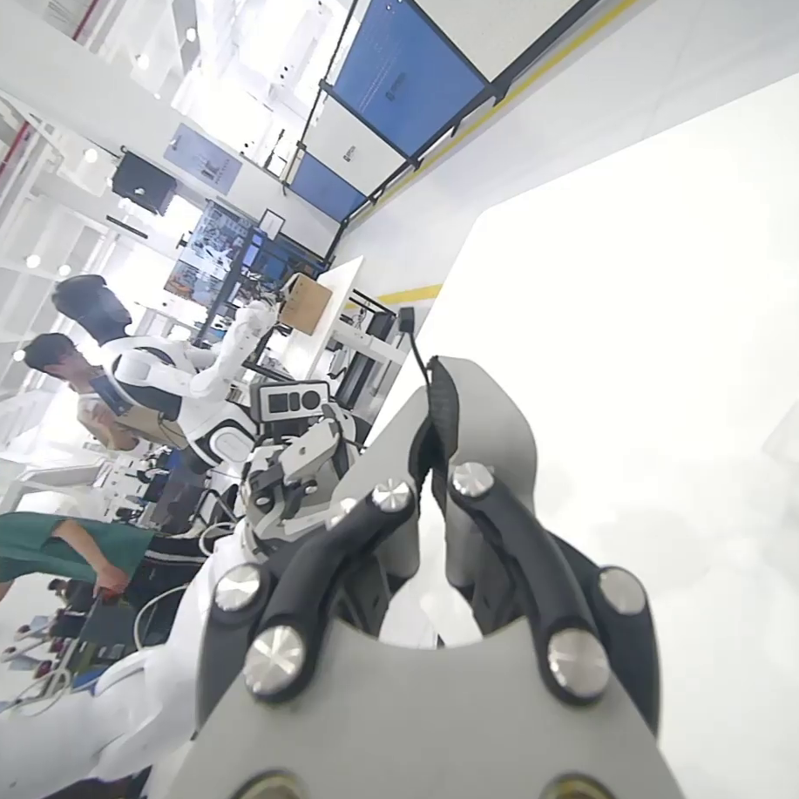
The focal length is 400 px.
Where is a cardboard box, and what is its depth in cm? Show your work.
Pixel: (308, 299)
Edges: (291, 326), (313, 280)
Span in pixels = √((313 − 291)² + (326 − 280)²) = 51 px
Actual span ≈ 22.1 cm
Depth = focal length × actual span / span in pixels = 400 × 22.1 / 51 = 173.3 cm
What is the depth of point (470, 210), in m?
2.366
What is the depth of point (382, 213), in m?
4.080
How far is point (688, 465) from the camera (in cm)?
27.2
